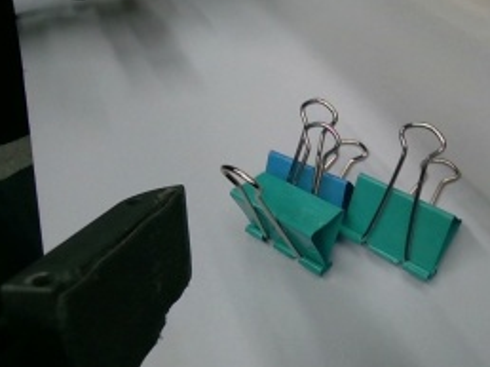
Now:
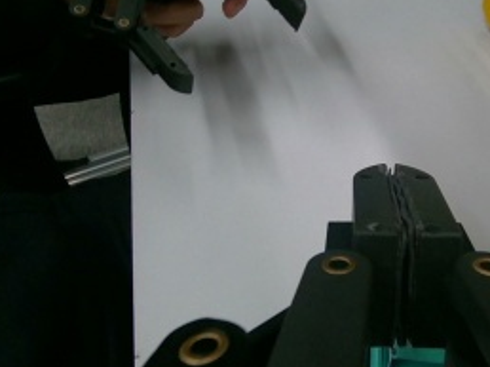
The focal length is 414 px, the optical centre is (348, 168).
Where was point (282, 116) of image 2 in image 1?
[197, 40]
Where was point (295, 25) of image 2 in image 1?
out of view
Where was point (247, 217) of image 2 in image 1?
[171, 123]
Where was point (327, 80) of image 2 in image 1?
[240, 5]
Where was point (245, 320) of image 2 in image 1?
hidden
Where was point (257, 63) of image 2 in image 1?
[165, 5]
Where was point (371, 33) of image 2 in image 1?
out of view
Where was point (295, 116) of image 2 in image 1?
[210, 37]
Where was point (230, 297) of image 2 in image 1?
hidden
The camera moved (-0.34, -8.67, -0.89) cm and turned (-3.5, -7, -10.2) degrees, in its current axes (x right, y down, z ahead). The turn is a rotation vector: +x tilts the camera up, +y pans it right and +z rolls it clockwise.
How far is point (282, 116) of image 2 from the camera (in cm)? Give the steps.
Match in image 1: (197, 40)
Lens distortion: small
Corrected for the turn = (197, 40) rotated by (3.5, 7, 10.2) degrees = (276, -4)
Parallax in y = -4 - 116 = -120 px
Pixels from centre = -4 - 168 = -172 px
Depth = (focal length × move down - pixels from centre × move ahead) / parallax = (414 × (-8.67) - (-172) × (-0.89)) / (-120) = (-3589.38 - 153.08) / (-120) = -3742.46 / (-120) = 31.2 cm
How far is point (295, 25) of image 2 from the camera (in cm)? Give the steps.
Match in image 1: out of view, so can't triangulate
Estimated depth ≈ 29.3 cm
